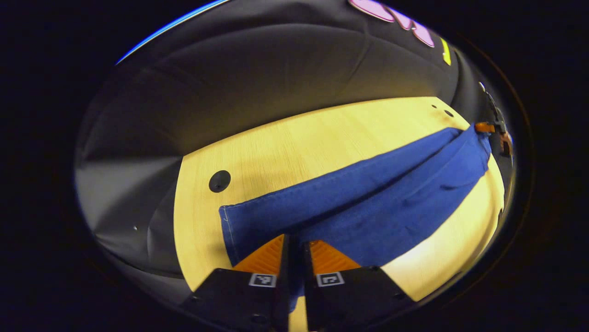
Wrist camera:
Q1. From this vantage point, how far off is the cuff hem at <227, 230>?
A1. Estimated at 8.2 inches.

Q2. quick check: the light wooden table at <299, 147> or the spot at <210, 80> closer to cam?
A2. That's the spot at <210, 80>.

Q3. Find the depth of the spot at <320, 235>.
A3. It's roughly 7.0 inches from the lens.

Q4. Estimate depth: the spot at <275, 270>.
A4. Close to 2.8 inches.

